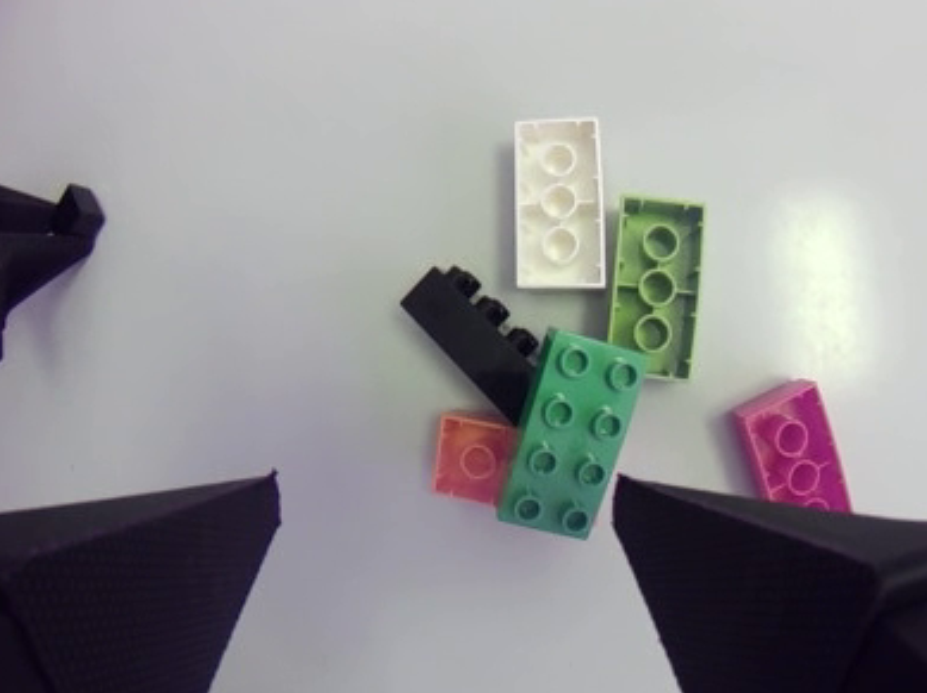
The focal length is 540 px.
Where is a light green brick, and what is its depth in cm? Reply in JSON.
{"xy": [658, 284], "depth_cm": 18.3}
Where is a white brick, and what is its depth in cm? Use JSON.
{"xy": [561, 194], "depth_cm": 18.6}
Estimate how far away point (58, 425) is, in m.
0.304
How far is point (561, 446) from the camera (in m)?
0.162
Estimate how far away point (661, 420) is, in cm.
19.6
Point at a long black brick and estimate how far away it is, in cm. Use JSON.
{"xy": [473, 339], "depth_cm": 18.5}
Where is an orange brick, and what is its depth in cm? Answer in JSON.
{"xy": [475, 453], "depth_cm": 19.8}
